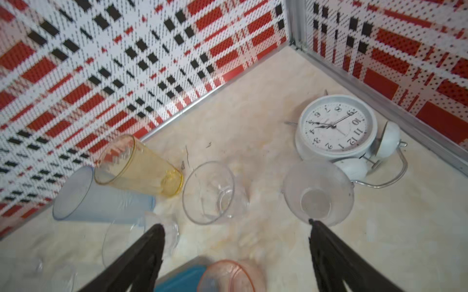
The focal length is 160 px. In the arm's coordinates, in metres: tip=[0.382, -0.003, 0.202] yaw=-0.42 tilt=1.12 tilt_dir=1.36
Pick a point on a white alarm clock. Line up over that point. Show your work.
White alarm clock: at (334, 126)
Spot straight below the gripper: (286, 255)
Error right in the picture ~ 0.104 m
Error up in the picture ~ 0.154 m
Picture right, in the arm's axes = (cos(yaw), sin(yaw)) = (cos(-0.42), sin(-0.42)) = (0.913, -0.408)
Picture up, in the arm's axes = (-sin(yaw), cos(yaw)) = (0.408, 0.913)
Move = error right * picture right + error up * picture up = 0.104 * (0.913, -0.408) + 0.154 * (0.408, 0.913) = (0.158, 0.098) m
New position = tip + move = (0.382, -0.003) + (0.158, 0.098) = (0.540, 0.095) m
Distance to move = sqrt(0.158**2 + 0.098**2) = 0.186 m
Lined up to begin with (within 0.02 m)? 0.186 >= 0.02, so no
